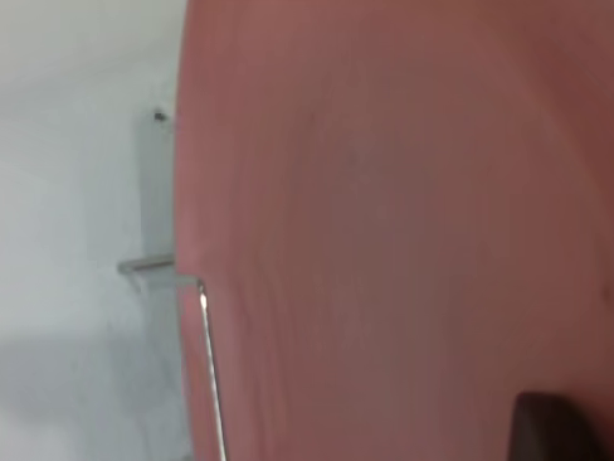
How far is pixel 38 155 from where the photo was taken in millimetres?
291

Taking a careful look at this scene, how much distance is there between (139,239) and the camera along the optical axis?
0.985 feet

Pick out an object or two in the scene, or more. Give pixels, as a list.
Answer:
- plate (401, 204)

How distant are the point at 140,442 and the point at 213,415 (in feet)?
0.13

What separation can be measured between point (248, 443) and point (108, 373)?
0.214 ft

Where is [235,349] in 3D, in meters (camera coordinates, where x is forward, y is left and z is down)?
(0.263, 0.025, 0.041)

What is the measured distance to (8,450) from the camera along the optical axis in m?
0.27

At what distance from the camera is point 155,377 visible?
0.29m

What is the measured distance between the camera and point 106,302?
0.956 feet

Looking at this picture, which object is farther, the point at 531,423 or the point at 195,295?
the point at 195,295

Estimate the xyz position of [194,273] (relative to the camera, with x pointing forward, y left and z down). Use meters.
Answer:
(0.274, 0.040, 0.016)

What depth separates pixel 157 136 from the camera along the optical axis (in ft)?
1.02

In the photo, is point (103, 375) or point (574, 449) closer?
point (574, 449)

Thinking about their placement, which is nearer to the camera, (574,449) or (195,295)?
(574,449)

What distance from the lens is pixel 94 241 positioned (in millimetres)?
294

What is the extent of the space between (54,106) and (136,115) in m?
0.03

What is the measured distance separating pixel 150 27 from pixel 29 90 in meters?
0.06

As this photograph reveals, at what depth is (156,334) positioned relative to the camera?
297mm
